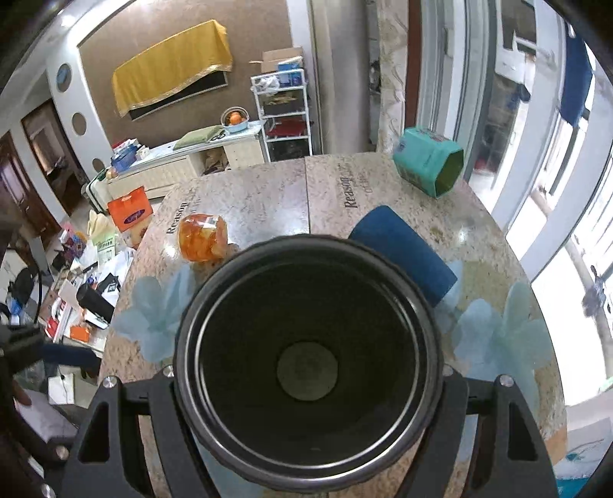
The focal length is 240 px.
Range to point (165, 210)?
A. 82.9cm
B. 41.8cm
B

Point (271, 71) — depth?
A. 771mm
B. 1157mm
B

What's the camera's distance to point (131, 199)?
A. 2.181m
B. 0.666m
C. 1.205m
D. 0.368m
B

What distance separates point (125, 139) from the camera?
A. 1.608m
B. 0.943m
A

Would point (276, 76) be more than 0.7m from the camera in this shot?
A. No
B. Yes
B

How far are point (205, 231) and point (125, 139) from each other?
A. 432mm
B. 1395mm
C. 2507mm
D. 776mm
C

